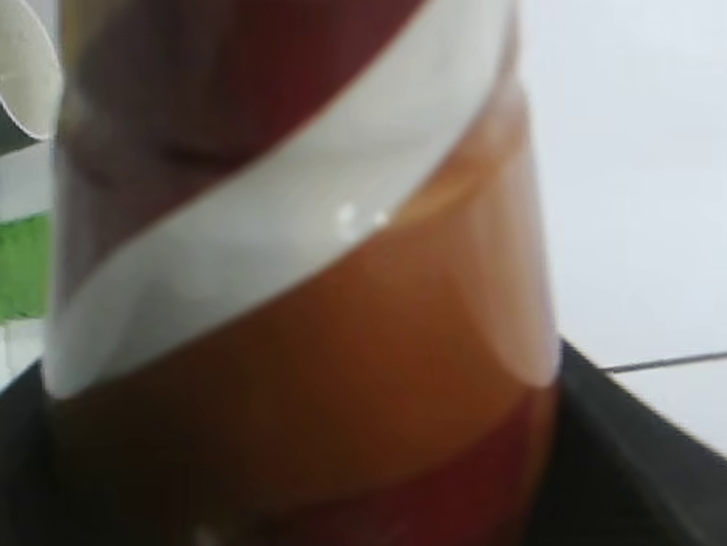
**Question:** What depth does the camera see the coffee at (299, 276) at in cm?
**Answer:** 6.6

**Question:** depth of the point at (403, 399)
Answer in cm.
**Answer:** 7.1

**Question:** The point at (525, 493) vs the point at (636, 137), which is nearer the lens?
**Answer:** point at (525, 493)

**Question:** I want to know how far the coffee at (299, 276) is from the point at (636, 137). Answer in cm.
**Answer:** 46.9

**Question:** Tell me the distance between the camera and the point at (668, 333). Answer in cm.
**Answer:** 50.4

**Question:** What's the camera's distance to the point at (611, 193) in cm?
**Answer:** 49.4

